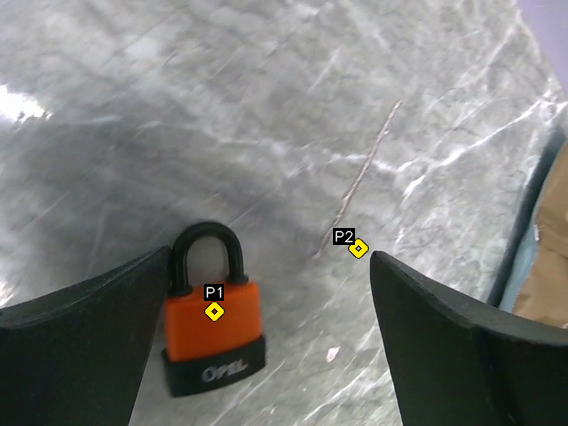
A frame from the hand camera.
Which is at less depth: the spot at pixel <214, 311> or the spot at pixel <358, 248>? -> The spot at pixel <214, 311>.
